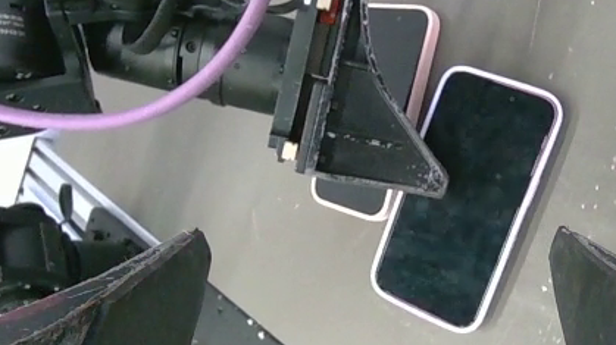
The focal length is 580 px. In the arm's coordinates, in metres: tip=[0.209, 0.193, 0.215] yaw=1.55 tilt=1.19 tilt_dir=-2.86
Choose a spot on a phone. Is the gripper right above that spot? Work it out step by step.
Phone: pixel (490, 129)
Spot straight below the gripper: (606, 270)
Gap right in the picture: about -0.059 m
Gap up in the picture: about 0.085 m
Picture right, in the arm's axes = (cos(yaw), sin(yaw)) = (cos(1.55), sin(1.55)) = (0.021, 1.000)
Picture up, in the arm's axes = (-sin(yaw), cos(yaw)) = (-1.000, 0.021)
Move = gap right * picture right + gap up * picture up = -0.059 * (0.021, 1.000) + 0.085 * (-1.000, 0.021) = (-0.086, -0.057) m
New position = tip + move = (0.209, 0.193) + (-0.086, -0.057) = (0.123, 0.136) m
Distance to move = sqrt((-0.086)^2 + (-0.057)^2) = 0.103 m
Lined up (within 0.02 m)? 0.103 >= 0.02, so no
